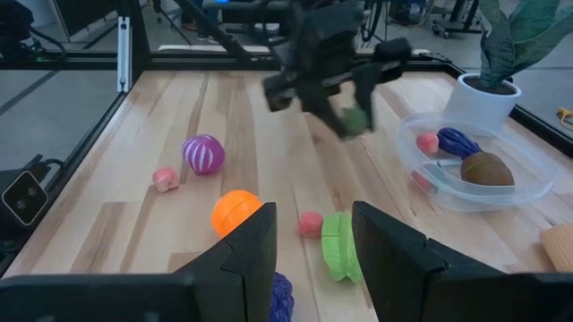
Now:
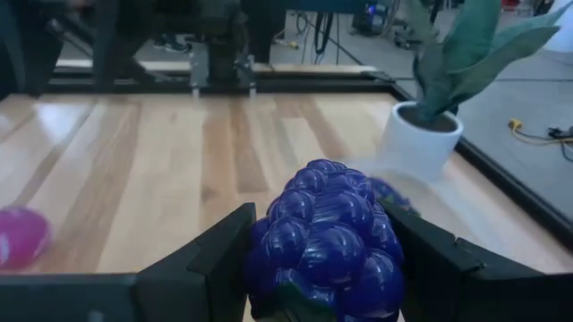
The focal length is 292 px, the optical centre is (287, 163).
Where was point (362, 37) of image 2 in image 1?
[398, 26]
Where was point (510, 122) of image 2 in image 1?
[559, 112]
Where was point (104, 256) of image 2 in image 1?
[258, 174]
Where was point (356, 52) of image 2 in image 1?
hidden
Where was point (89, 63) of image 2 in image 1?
[190, 47]
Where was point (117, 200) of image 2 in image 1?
[254, 142]
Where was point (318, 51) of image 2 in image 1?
[364, 39]
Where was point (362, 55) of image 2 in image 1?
hidden
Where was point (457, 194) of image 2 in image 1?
[513, 147]
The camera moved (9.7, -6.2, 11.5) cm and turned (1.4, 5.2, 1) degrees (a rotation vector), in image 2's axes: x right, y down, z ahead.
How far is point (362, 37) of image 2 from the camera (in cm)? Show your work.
Match in image 1: (398, 26)
Lens distortion: small
Corrected for the turn = (398, 26) rotated by (-1.4, -5.2, -1) degrees = (365, 37)
Parallax in x = 365 − 362 = 3 px, too small to triangulate
Depth by eye ≈ 456.5 cm
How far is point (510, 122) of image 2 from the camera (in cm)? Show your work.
Match in image 1: (559, 112)
Lens distortion: small
Corrected for the turn = (559, 112) rotated by (-1.4, -5.2, -1) degrees = (512, 119)
Parallax in y = 119 − 122 = -3 px, too small to triangulate
Depth by eye ≈ 271.5 cm
